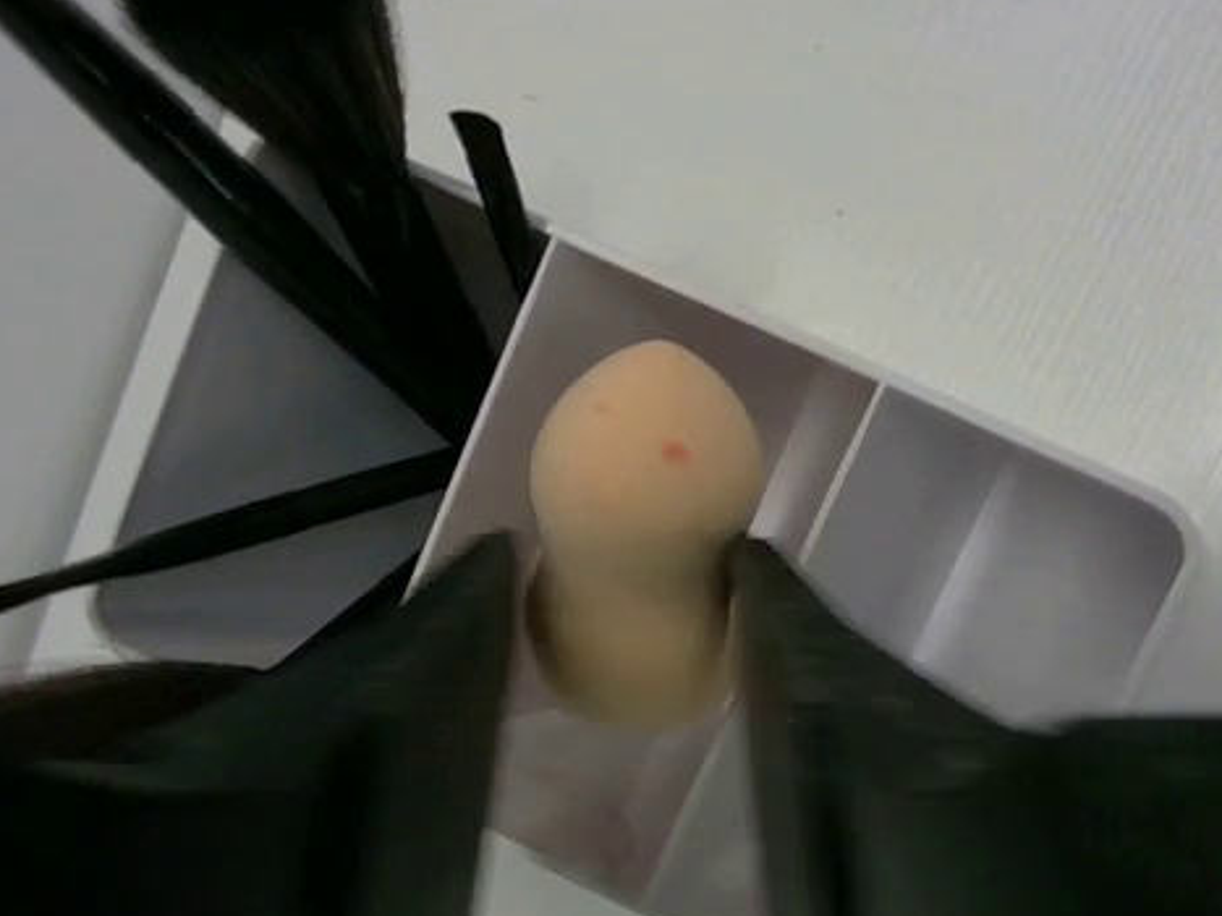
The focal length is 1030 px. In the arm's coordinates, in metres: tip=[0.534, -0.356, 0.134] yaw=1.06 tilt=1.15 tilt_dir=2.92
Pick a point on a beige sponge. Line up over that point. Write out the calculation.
Beige sponge: at (634, 482)
Where the gripper would land: (625, 558)
Gap right in the image ≈ 0.013 m
Gap up in the image ≈ 0.008 m
Image right, in the arm's axes = (cos(yaw), sin(yaw)) = (cos(1.06), sin(1.06)) = (0.489, 0.872)
Image up, in the arm's axes = (-sin(yaw), cos(yaw)) = (-0.872, 0.489)
Move = gap right * image right + gap up * image up = 0.013 * (0.489, 0.872) + 0.008 * (-0.872, 0.489) = (-0.001, 0.015) m
New position = tip + move = (0.534, -0.356) + (-0.001, 0.015) = (0.533, -0.341) m
Length of the move = sqrt((-0.001)^2 + 0.015^2) = 0.015 m
Lined up before moving (within 0.02 m)? 0.015 < 0.02, so yes
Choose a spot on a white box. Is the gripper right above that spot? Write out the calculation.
White box: at (1055, 514)
Where the gripper would land: (625, 558)
Gap right in the image ≈ 0.038 m
Gap up in the image ≈ 0.013 m
Image right, in the arm's axes = (cos(yaw), sin(yaw)) = (cos(1.06), sin(1.06)) = (0.489, 0.872)
Image up, in the arm's axes = (-sin(yaw), cos(yaw)) = (-0.872, 0.489)
Move = gap right * image right + gap up * image up = 0.038 * (0.489, 0.872) + 0.013 * (-0.872, 0.489) = (0.007, 0.039) m
New position = tip + move = (0.534, -0.356) + (0.007, 0.039) = (0.541, -0.317) m
Length of the move = sqrt(0.007^2 + 0.039^2) = 0.040 m
Lined up (within 0.02 m)? 0.040 >= 0.02, so no
